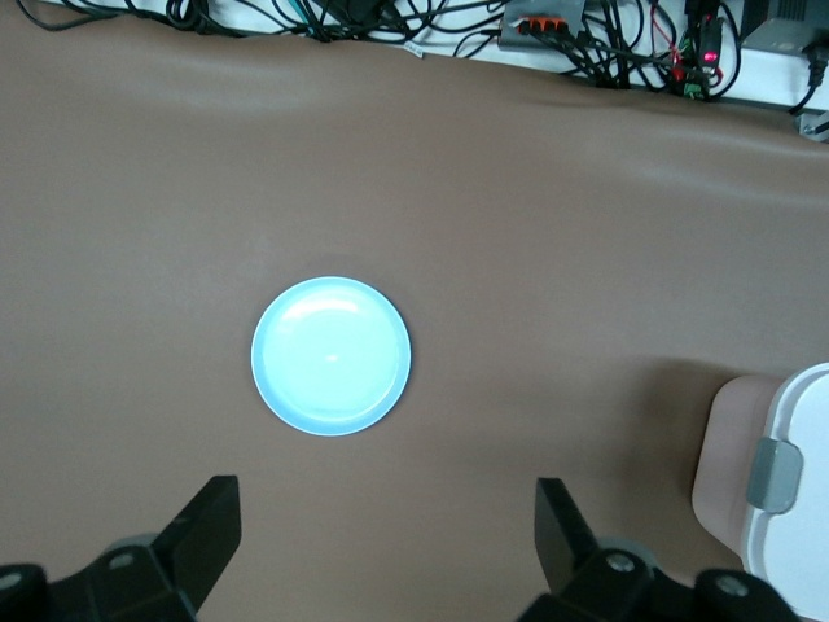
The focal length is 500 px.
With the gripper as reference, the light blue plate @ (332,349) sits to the left.
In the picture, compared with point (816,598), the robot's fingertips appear higher.
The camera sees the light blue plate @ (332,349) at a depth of 59.8 centimeters.
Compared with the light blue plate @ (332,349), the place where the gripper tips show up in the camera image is lower.
